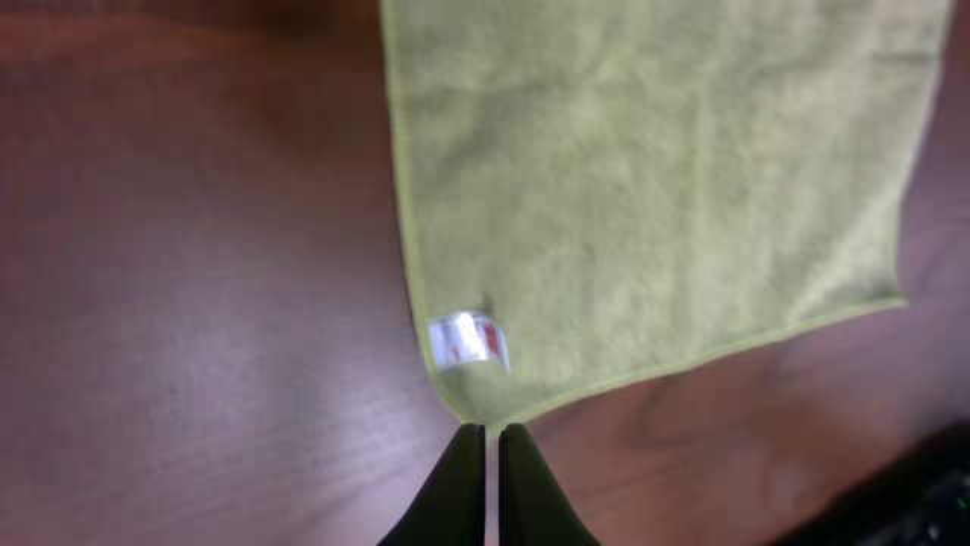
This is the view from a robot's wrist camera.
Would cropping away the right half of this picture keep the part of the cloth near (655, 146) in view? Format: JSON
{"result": "no"}
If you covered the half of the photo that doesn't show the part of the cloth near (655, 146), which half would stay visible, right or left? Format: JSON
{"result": "right"}
